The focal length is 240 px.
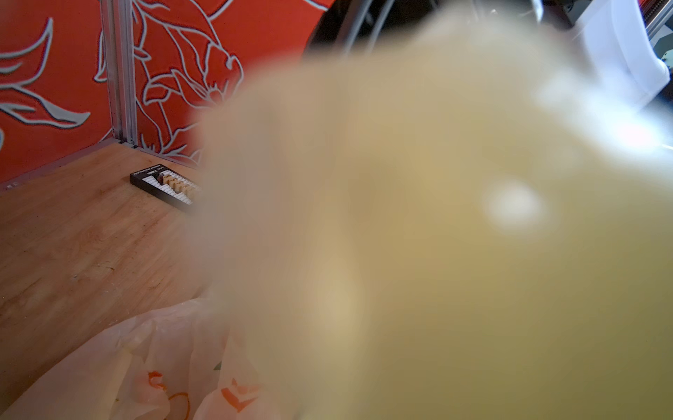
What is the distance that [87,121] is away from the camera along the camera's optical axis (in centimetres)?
49.9

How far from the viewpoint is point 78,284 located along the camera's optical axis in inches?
11.97

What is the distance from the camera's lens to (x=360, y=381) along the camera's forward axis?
91 mm

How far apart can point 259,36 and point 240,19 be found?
1.78 inches

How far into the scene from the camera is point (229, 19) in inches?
19.46

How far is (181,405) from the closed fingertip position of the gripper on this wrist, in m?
0.284

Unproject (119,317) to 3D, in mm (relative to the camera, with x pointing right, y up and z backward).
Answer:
(-277, -134, -294)

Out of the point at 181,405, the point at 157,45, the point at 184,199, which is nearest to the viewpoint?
the point at 181,405

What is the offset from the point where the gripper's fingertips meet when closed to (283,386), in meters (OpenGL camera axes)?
(-0.037, -0.062, -0.059)

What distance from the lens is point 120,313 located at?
0.298m

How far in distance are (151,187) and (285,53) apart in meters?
0.383

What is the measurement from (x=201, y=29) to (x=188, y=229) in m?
0.399

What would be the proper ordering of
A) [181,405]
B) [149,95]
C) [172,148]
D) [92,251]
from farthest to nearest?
[172,148] → [149,95] → [92,251] → [181,405]

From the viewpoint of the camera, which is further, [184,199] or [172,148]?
[172,148]

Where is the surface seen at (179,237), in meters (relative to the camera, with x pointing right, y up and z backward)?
(-0.283, -0.057, -0.414)

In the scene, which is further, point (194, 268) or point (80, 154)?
point (80, 154)

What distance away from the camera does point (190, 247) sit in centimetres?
40.7

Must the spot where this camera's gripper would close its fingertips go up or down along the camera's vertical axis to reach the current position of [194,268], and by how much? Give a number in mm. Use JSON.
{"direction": "down", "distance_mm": 49}

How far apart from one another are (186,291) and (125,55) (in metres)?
0.510

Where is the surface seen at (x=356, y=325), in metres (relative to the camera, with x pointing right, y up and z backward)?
(0.007, -0.047, -0.096)

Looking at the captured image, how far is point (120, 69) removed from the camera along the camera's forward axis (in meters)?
0.518

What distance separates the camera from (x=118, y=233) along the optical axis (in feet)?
1.236

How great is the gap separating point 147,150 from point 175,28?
11.87 inches

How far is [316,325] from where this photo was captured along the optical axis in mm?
103

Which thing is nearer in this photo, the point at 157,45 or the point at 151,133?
the point at 157,45

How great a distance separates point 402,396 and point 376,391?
0.033 meters
